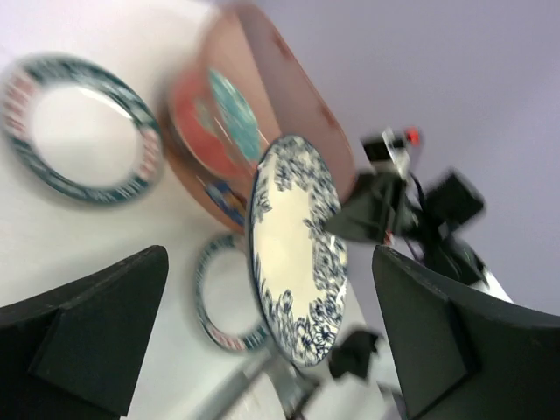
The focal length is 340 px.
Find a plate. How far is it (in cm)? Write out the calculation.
Position in the image: (298, 262)
Edge pixels: (291, 135), (303, 366)
Apparent span = √((303 - 291)² + (366 - 135)²) = 231 px
Real span ≈ 20.5 cm
Depth = focal length · real span / apparent span = 340 · 20.5 / 231 = 30.2 cm
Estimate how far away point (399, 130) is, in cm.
76.2
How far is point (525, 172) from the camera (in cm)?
66.4
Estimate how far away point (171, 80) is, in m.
0.592
